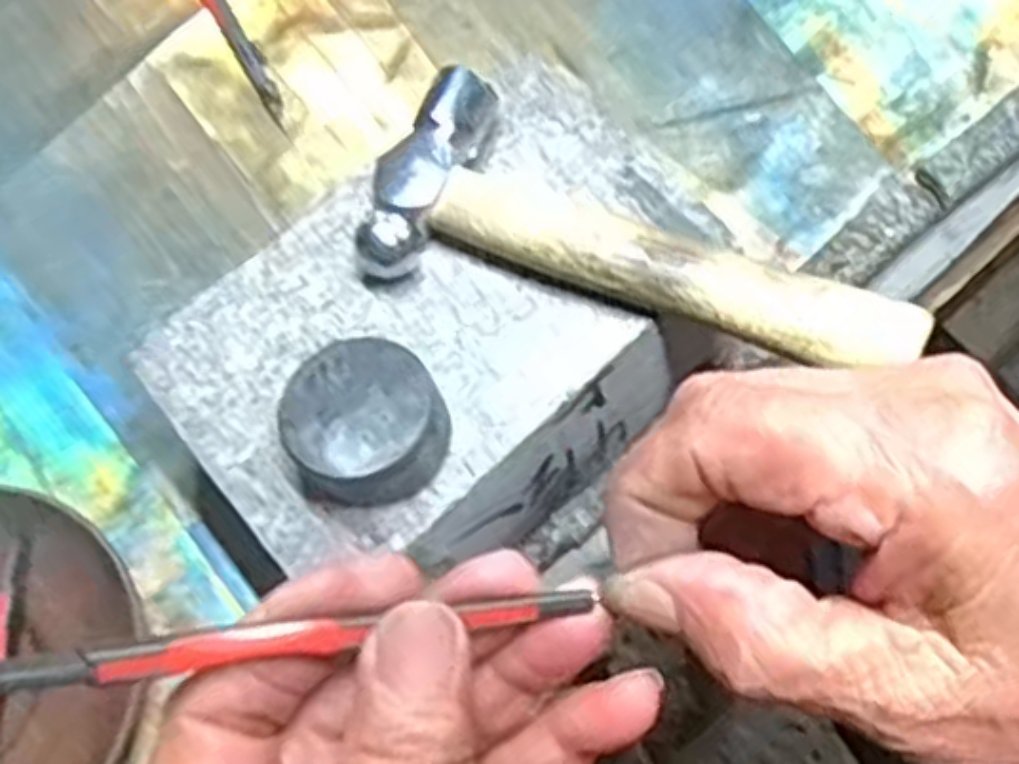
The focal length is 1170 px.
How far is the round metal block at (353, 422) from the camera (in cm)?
29.0
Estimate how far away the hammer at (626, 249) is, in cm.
31.0
